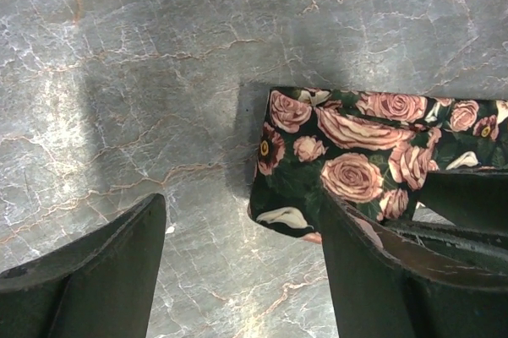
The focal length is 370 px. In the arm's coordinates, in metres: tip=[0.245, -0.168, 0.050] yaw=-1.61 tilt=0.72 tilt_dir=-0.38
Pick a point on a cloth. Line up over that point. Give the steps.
Cloth: pixel (355, 144)
Going straight down, the gripper lands at: (219, 176)
Gap right in the image ~ 0.044 m
Gap up in the image ~ 0.024 m
Image right, in the arm's axes = (cos(yaw), sin(yaw)) = (cos(-1.61), sin(-1.61)) = (-0.039, -0.999)
Image up, in the arm's axes = (-sin(yaw), cos(yaw)) = (0.999, -0.039)
Move = gap right * image right + gap up * image up = 0.044 * (-0.039, -0.999) + 0.024 * (0.999, -0.039) = (0.022, -0.045) m
New position = tip + move = (0.245, -0.168) + (0.022, -0.045) = (0.267, -0.213) m
Distance to move = sqrt(0.022**2 + (-0.045)**2) = 0.050 m
Lined up before moving (within 0.02 m)? 0.050 >= 0.02, so no
